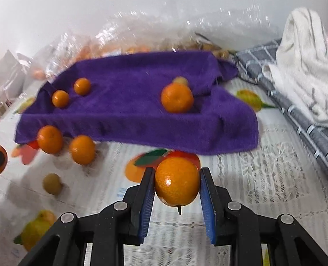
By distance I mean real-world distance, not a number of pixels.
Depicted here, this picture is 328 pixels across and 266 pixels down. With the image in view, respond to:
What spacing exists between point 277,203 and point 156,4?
494mm

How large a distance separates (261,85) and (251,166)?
0.521ft

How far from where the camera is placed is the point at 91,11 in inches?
16.03

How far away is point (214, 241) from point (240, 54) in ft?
1.112

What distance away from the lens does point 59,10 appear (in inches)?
15.78

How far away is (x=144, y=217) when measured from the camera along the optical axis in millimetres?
77

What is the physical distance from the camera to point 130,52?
1.265 ft

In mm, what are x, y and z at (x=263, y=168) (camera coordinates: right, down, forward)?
(109, 40, 170)

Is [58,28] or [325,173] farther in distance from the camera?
[58,28]

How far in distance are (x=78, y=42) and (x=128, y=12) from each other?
16.1 cm

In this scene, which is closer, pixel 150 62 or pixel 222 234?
pixel 222 234

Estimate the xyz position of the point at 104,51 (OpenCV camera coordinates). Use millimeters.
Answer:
(-154, -204, 400)

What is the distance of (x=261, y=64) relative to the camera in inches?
10.67

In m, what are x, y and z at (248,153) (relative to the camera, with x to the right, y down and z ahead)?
(0.097, 0.025, 0.187)

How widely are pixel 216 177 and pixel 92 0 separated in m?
0.549

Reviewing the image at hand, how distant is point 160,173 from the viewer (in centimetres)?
10.9

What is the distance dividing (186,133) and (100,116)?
106mm

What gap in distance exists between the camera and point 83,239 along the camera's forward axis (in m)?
0.067

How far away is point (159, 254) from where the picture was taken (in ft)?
0.412

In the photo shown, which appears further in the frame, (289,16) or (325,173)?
(289,16)

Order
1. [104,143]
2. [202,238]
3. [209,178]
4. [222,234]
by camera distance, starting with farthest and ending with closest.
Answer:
1. [104,143]
2. [202,238]
3. [209,178]
4. [222,234]

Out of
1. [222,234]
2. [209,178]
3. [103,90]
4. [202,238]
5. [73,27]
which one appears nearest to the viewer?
[222,234]

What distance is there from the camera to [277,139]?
0.636 feet
